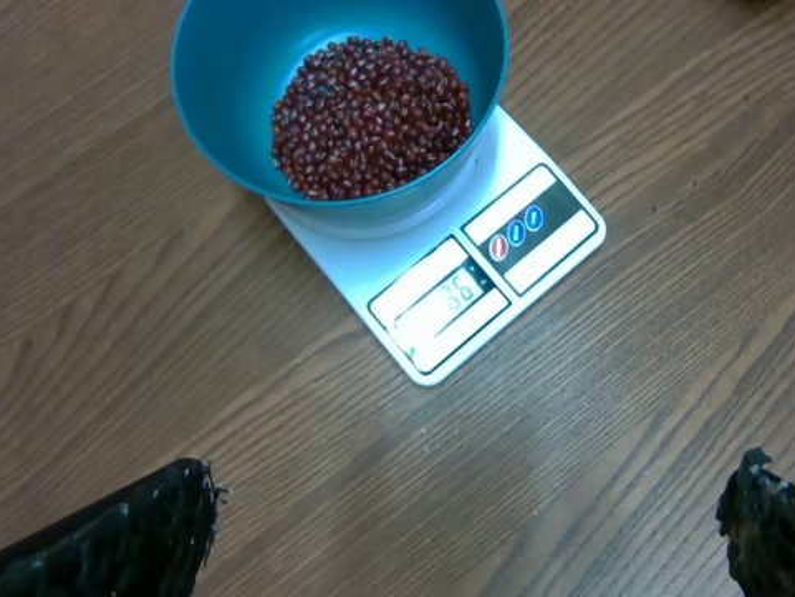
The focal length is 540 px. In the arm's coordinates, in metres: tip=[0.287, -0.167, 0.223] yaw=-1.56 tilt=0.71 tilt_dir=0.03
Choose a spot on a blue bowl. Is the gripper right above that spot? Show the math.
Blue bowl: pixel (247, 40)
Going straight down, the gripper lands at: (480, 454)
Gap right in the image ~ -0.135 m
Gap up in the image ~ 0.228 m
Image right, in the arm's axes = (cos(yaw), sin(yaw)) = (cos(-1.56), sin(-1.56)) = (0.011, -1.000)
Image up, in the arm's axes = (-sin(yaw), cos(yaw)) = (1.000, 0.011)
Move = gap right * image right + gap up * image up = -0.135 * (0.011, -1.000) + 0.228 * (1.000, 0.011) = (0.227, 0.138) m
New position = tip + move = (0.287, -0.167) + (0.227, 0.138) = (0.514, -0.029) m
Length of the move = sqrt(0.227**2 + 0.138**2) = 0.266 m
Lined up (within 0.02 m)? 0.266 >= 0.02, so no
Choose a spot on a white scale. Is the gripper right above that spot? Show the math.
White scale: pixel (443, 267)
Going straight down, the gripper lands at: (480, 454)
Gap right in the image ~ -0.023 m
Gap up in the image ~ 0.108 m
Image right, in the arm's axes = (cos(yaw), sin(yaw)) = (cos(-1.56), sin(-1.56)) = (0.011, -1.000)
Image up, in the arm's axes = (-sin(yaw), cos(yaw)) = (1.000, 0.011)
Move = gap right * image right + gap up * image up = -0.023 * (0.011, -1.000) + 0.108 * (1.000, 0.011) = (0.108, 0.024) m
New position = tip + move = (0.287, -0.167) + (0.108, 0.024) = (0.395, -0.143) m
Length of the move = sqrt(0.108**2 + 0.024**2) = 0.111 m
Lined up (within 0.02 m)? 0.111 >= 0.02, so no
